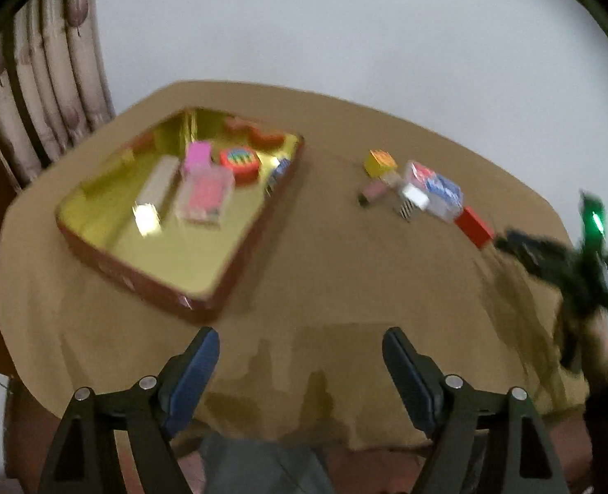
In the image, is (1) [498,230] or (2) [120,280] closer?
(2) [120,280]

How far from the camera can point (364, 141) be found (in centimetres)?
39.6

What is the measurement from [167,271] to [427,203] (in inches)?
12.30

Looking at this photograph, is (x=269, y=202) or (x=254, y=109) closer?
(x=269, y=202)

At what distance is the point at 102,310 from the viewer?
0.514 feet

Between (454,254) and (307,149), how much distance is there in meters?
0.247

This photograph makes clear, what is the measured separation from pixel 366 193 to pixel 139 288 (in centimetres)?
25.3

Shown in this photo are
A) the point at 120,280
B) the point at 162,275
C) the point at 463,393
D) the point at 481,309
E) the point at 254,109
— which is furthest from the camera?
the point at 254,109

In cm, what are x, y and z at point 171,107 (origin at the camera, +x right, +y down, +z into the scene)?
(-26.4, -28.6, 40.5)

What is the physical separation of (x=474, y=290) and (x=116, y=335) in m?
0.363

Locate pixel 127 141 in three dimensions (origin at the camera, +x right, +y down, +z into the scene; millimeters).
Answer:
(-289, -180, 316)

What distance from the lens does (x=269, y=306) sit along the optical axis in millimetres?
202

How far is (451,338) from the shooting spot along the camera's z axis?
0.677 feet

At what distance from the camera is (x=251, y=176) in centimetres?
28.2

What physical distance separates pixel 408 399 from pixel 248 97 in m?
0.549

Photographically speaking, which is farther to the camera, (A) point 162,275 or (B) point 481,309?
(B) point 481,309

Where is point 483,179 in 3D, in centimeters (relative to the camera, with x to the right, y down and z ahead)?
(38.1, -15.1, 42.8)

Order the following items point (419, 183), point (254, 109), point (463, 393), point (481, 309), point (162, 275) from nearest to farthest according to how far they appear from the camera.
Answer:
point (463, 393)
point (162, 275)
point (481, 309)
point (419, 183)
point (254, 109)

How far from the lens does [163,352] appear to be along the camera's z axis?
0.512 feet

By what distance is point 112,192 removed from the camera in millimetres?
215

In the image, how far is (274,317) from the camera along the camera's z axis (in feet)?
0.646

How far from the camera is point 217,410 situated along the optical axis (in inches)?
5.70

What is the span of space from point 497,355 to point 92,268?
420mm
